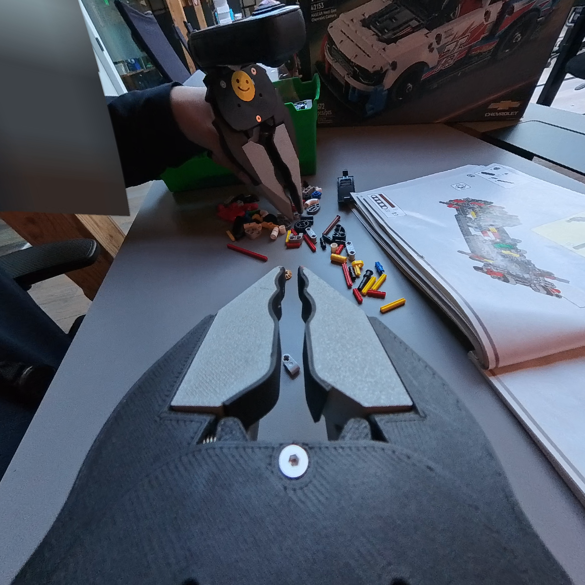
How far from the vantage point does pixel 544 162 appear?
13.11 inches

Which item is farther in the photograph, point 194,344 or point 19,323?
point 19,323

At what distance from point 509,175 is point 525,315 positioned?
0.235 meters

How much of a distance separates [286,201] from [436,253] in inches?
6.86

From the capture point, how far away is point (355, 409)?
0.064m

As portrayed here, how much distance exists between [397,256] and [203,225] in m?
0.263

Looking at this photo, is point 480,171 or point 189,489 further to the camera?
point 480,171

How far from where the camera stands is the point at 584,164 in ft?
1.017

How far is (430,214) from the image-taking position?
0.270 m

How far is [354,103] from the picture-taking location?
19.94 inches

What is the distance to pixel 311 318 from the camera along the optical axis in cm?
9.5

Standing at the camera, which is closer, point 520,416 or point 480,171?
point 520,416

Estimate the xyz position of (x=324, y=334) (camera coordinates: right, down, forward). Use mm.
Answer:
(12, 15, 87)

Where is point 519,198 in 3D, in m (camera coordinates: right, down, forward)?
(0.244, -0.100, 0.263)

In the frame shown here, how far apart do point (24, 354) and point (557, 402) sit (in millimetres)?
414

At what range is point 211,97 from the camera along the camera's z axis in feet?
0.769

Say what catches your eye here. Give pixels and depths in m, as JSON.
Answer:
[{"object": "small grey block", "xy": [291, 362], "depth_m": 0.183}, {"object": "cardboard box", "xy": [443, 63], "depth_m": 0.418}]

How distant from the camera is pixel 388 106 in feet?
1.604
